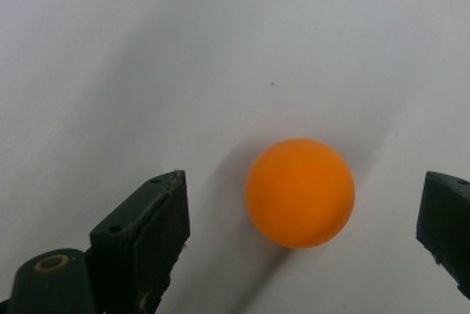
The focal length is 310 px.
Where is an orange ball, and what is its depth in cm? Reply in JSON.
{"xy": [300, 192], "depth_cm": 10.2}
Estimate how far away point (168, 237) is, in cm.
8.1
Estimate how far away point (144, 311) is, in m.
0.068
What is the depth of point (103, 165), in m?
0.136
